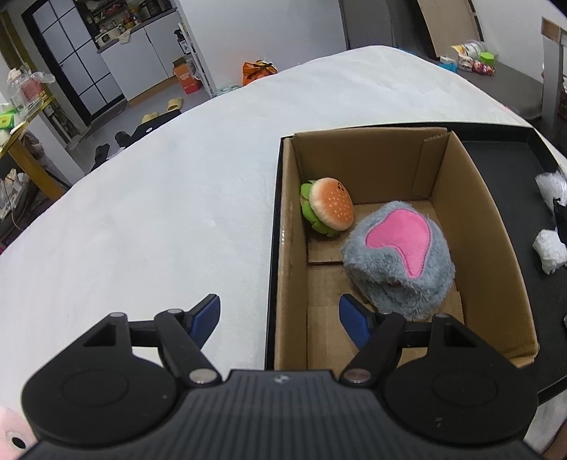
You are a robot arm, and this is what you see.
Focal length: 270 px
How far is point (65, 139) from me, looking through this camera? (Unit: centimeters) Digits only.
207.0
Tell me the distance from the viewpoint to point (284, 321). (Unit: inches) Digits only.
5.1
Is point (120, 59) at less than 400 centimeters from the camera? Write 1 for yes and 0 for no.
1
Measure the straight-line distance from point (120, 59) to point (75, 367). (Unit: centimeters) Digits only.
273.5
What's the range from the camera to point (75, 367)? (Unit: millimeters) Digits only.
49
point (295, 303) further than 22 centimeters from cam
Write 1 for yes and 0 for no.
0
